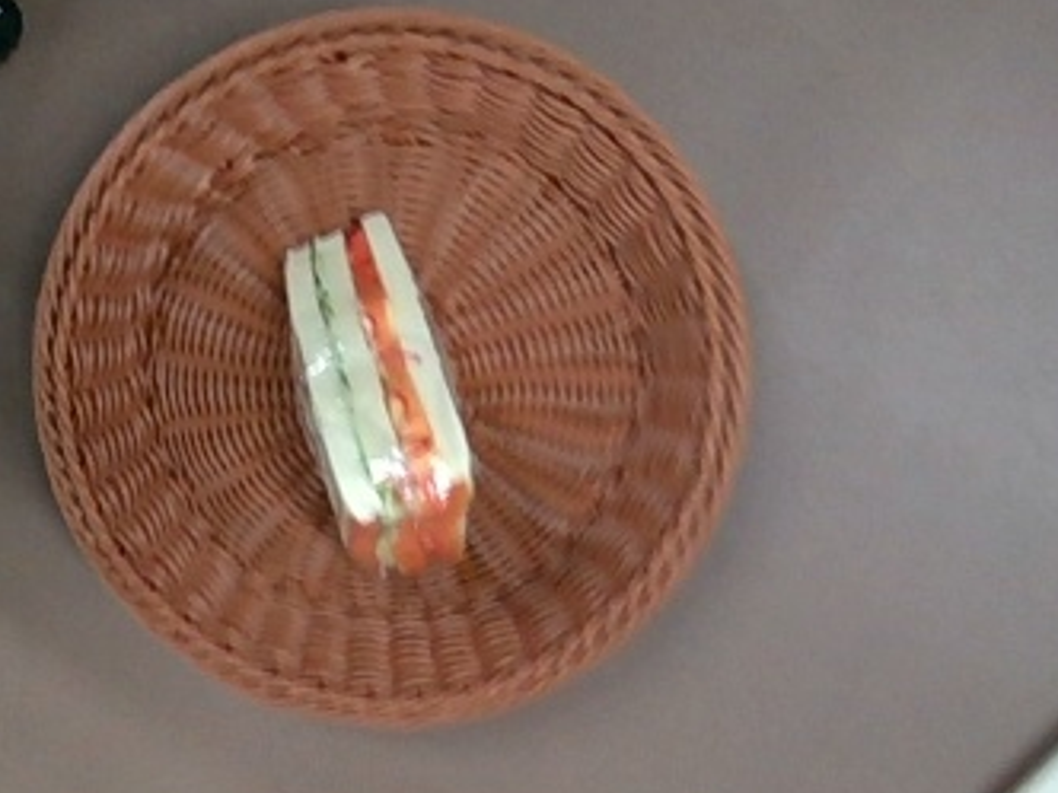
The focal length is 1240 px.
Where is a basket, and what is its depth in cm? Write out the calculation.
Location: (135, 447)
Edge pixels: (39, 297), (743, 433)
Size in pixels = sqrt((743 - 39)^2 + (433 - 297)^2) = 717 px
Real size: about 29.3 cm
Distance = focal length * real size / size in pixels = 1240 * 29.3 / 717 = 50.7 cm
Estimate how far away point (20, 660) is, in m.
0.611
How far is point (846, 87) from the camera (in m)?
0.514
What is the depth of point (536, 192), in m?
0.525
